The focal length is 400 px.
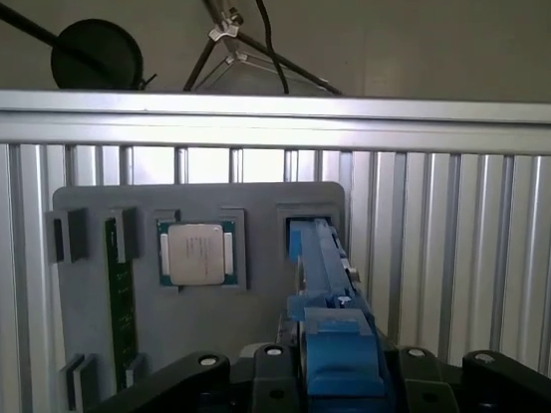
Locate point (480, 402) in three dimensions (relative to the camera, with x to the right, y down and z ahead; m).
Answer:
(0.056, 0.054, 0.106)

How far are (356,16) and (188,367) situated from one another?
1.12m

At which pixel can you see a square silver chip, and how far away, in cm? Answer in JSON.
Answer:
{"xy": [201, 253], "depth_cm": 26.7}

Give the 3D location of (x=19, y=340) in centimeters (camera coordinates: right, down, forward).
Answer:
(-18.6, 9.8, 29.2)

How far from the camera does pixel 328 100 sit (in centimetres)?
27.7

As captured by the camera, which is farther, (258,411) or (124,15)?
(124,15)

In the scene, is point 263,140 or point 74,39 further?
point 74,39

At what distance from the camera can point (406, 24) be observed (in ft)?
3.43

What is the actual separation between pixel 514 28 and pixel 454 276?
1071 mm

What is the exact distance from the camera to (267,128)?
281 mm

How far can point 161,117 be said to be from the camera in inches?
11.11

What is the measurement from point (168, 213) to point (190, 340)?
9.3 centimetres

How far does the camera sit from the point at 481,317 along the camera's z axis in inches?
11.33

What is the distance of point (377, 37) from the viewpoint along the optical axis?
41.26 inches

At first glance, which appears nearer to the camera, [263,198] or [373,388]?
[373,388]

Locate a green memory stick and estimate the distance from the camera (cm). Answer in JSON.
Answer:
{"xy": [120, 288], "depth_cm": 26.9}

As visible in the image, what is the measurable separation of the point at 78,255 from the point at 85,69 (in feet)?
2.86

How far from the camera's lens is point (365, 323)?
0.11 metres

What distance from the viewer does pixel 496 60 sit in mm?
1050
